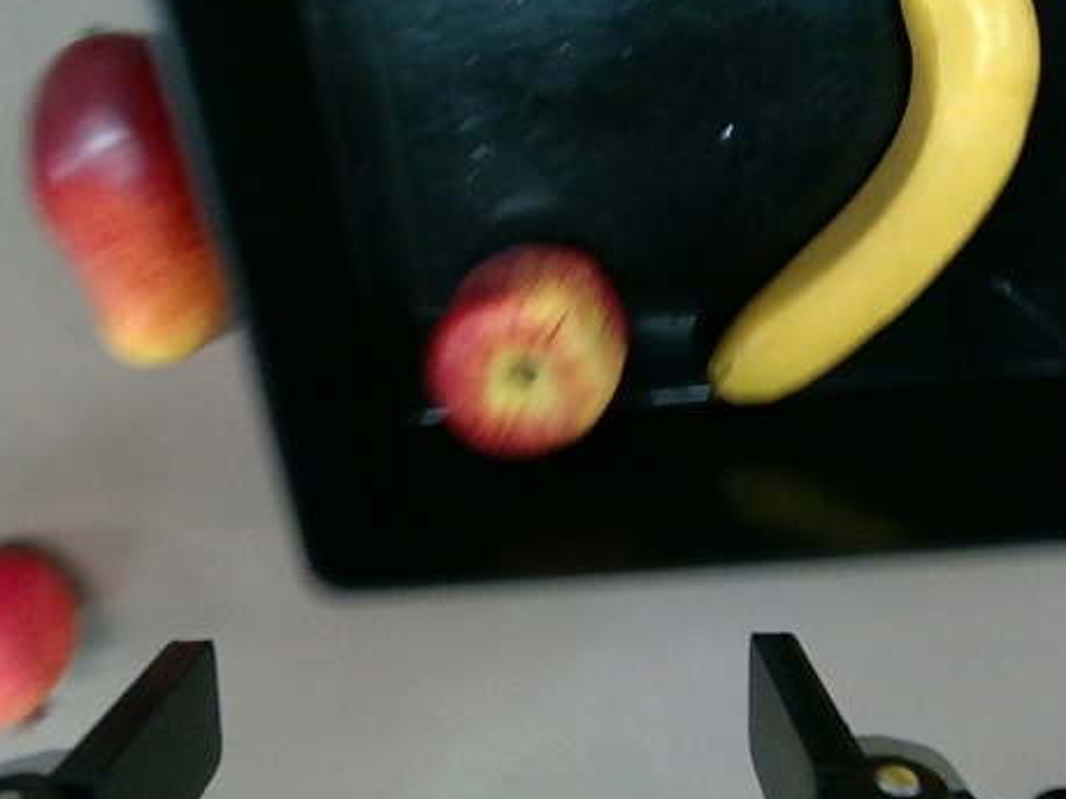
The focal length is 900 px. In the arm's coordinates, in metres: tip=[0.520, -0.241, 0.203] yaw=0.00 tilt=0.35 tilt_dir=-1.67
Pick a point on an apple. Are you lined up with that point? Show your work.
Apple: at (526, 354)
Spot straight below the gripper: (528, 313)
Error right in the image ~ -0.001 m
Error up in the image ~ -0.013 m
Image right, in the arm's axes = (cos(yaw), sin(yaw)) = (cos(0.00), sin(0.00)) = (1.000, 0.000)
Image up, in the arm's axes = (-sin(yaw), cos(yaw)) = (0.000, 1.000)
Move = error right * image right + error up * image up = -0.001 * (1.000, 0.000) + (-0.013) * (0.000, 1.000) = (-0.001, -0.013) m
Target = tip + move = (0.520, -0.241) + (-0.001, -0.013) = (0.519, -0.254) m
Length of the move = sqrt((-0.001)**2 + (-0.013)**2) = 0.013 m
Lined up (within 0.02 m)? 0.013 < 0.02, so yes
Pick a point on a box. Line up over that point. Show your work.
Box: at (488, 3)
Spot straight below the gripper: (528, 313)
Error right in the image ~ -0.014 m
Error up in the image ~ 0.093 m
Image right, in the arm's axes = (cos(yaw), sin(yaw)) = (cos(0.00), sin(0.00)) = (1.000, 0.000)
Image up, in the arm's axes = (-sin(yaw), cos(yaw)) = (0.000, 1.000)
Move = error right * image right + error up * image up = -0.014 * (1.000, 0.000) + 0.093 * (0.000, 1.000) = (-0.014, 0.093) m
Target = tip + move = (0.520, -0.241) + (-0.014, 0.093) = (0.506, -0.148) m
Length of the move = sqrt((-0.014)**2 + 0.093**2) = 0.094 m
Lined up to begin with (within 0.02 m)? 0.094 >= 0.02, so no
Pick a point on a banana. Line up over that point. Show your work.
Banana: at (923, 200)
Spot straight below the gripper: (528, 313)
Error right in the image ~ 0.133 m
Error up in the image ~ 0.031 m
Image right, in the arm's axes = (cos(yaw), sin(yaw)) = (cos(0.00), sin(0.00)) = (1.000, 0.000)
Image up, in the arm's axes = (-sin(yaw), cos(yaw)) = (0.000, 1.000)
Move = error right * image right + error up * image up = 0.133 * (1.000, 0.000) + 0.031 * (0.000, 1.000) = (0.133, 0.031) m
Target = tip + move = (0.520, -0.241) + (0.133, 0.031) = (0.653, -0.210) m
Length of the move = sqrt(0.133**2 + 0.031**2) = 0.137 m
Lined up to begin with (within 0.02 m)? 0.137 >= 0.02, so no
